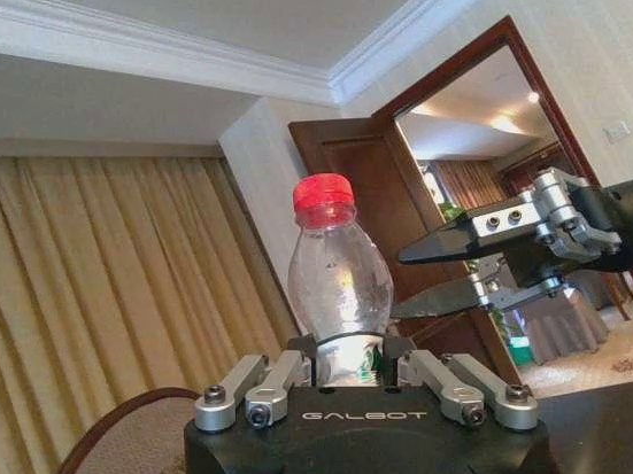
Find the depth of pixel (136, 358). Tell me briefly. 2.19 m or so.
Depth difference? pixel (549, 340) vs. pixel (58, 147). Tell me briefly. 0.83 m.
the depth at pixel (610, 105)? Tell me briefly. I'd estimate 2.05 m.
